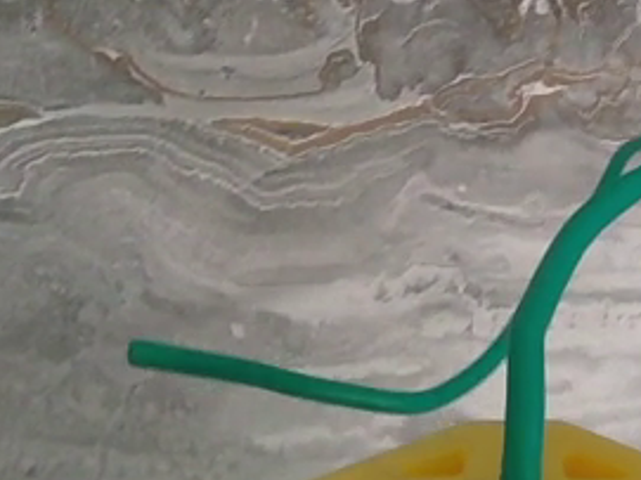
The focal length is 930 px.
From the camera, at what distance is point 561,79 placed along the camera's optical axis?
0.667ft

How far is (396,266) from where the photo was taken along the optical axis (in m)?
0.18

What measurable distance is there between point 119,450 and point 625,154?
119 mm

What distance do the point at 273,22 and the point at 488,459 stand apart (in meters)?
0.13

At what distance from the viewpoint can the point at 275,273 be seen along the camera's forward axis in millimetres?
175

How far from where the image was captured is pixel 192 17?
0.607 feet

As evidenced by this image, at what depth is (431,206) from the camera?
0.612 feet

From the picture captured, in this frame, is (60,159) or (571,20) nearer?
(60,159)

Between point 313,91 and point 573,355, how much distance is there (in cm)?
7.5

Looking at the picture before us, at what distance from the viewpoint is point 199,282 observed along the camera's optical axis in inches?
6.76

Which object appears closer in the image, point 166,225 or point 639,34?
point 166,225

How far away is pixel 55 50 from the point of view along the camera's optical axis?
6.96 inches

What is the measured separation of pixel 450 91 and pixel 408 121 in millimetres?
13

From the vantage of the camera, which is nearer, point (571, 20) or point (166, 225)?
point (166, 225)

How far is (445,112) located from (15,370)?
0.09 meters

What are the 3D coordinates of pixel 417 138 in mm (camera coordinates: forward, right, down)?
(190, 20, -21)

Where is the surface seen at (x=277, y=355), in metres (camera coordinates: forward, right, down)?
(0.172, -0.007, 0.020)

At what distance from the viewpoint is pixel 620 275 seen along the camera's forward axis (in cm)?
19.3

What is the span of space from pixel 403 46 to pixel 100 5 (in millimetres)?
60

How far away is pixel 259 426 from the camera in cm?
16.8

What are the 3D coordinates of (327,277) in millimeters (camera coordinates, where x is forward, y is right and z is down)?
(177, 2, 7)
